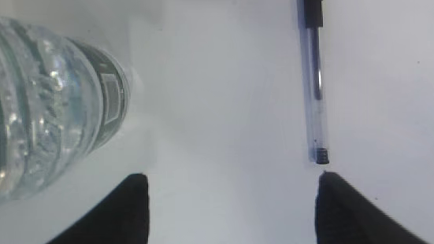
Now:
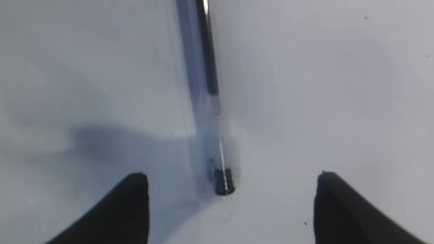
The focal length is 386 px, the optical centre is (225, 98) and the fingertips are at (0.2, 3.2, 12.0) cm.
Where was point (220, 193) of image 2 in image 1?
[319, 162]
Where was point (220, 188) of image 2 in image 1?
[319, 160]
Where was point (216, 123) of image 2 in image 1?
[319, 118]
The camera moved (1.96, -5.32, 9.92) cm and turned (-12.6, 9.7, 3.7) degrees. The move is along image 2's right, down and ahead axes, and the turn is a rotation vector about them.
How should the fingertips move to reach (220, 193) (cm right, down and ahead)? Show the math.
In image 1: (319, 162)
Lens distortion: small
With the camera's turn undone = (319, 162) rotated by (12.6, -9.7, -3.7) degrees = (252, 72)
Parallax in y = 72 − 193 = -121 px
Pixels from centre = 72 − 98 = -26 px
Depth = (focal length × move down − pixels from centre × move ahead) / parallax = (386 × (-5.32) − (-26) × 9.92) / (-121) = (-2053.52 − (-257.92)) / (-121) = -1795.6 / (-121) = 14.8 cm
Right of the camera = (x − centre x) × depth / focal length = (220 − 225) × 14.8 / 386 = -0.2 cm
Down from the camera = (y − centre y) × depth / focal length = (193 − 98) × 14.8 / 386 = 3.6 cm
Offset = (right, down, depth) − fingertips = (-0.2, 3.6, 14.8) − (0.2, 3.2, 12.0) = (-0.4, 0.4, 2.8) cm
Between the fingers? no
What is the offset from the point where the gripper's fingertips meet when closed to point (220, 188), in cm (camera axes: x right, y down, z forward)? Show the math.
In image 1: (319, 160)
Lens distortion: small
With the camera's turn undone = (319, 160) rotated by (12.6, -9.7, -3.7) degrees = (252, 70)
Parallax in y = 70 − 188 = -118 px
Pixels from centre = 70 − 98 = -28 px
Depth = (focal length × move down − pixels from centre × move ahead) / parallax = (386 × (-5.32) − (-28) × 9.92) / (-118) = (-2053.52 − (-277.76)) / (-118) = -1775.76 / (-118) = 15.0 cm
Right of the camera = (x − centre x) × depth / focal length = (220 − 225) × 15.0 / 386 = -0.2 cm
Down from the camera = (y − centre y) × depth / focal length = (188 − 98) × 15.0 / 386 = 3.5 cm
Offset = (right, down, depth) − fingertips = (-0.2, 3.5, 15.0) − (0.2, 3.2, 12.0) = (-0.4, 0.3, 3.0) cm
Between the fingers? no
